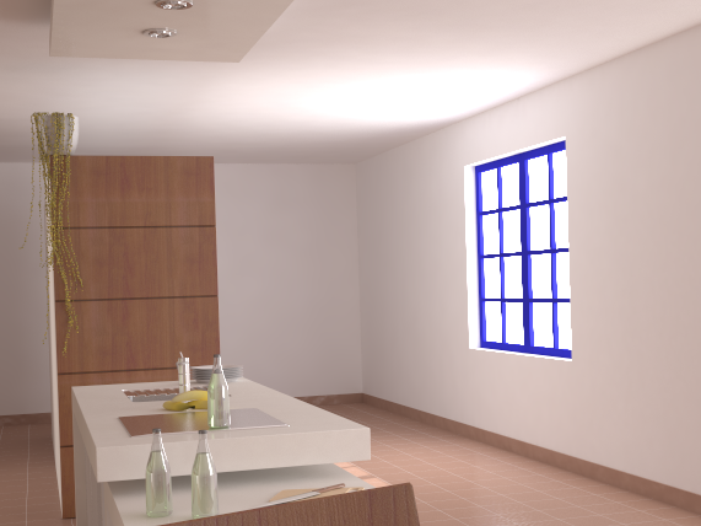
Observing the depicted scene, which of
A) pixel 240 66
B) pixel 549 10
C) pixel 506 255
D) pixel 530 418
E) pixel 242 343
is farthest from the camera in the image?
pixel 242 343

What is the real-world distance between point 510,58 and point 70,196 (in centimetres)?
258

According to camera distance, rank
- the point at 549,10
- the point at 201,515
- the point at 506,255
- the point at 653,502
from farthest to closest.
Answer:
the point at 506,255 > the point at 653,502 > the point at 549,10 > the point at 201,515

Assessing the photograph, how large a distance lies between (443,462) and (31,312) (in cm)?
490

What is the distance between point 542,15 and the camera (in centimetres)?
522

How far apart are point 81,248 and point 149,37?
1623 mm

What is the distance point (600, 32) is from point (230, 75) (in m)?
2.19

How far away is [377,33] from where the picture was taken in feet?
18.1

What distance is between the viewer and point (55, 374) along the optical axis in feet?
21.3

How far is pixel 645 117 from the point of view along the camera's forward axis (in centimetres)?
600

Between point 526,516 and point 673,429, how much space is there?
938mm

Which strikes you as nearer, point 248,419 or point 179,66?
point 248,419

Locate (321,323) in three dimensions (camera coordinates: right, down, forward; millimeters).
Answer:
(-304, 632, 11298)

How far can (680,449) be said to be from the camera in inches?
225

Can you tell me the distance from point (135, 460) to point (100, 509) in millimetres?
1059

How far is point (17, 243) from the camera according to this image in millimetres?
10499

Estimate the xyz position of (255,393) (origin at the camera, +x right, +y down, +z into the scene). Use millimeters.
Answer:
(-394, 547, 4544)

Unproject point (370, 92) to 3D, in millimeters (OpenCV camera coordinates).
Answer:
(131, -1118, 7206)

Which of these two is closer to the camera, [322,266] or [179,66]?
[179,66]

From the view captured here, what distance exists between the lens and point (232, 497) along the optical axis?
3112mm

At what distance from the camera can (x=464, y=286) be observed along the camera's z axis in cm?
860

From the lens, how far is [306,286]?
1127 cm

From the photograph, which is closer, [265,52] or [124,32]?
[124,32]
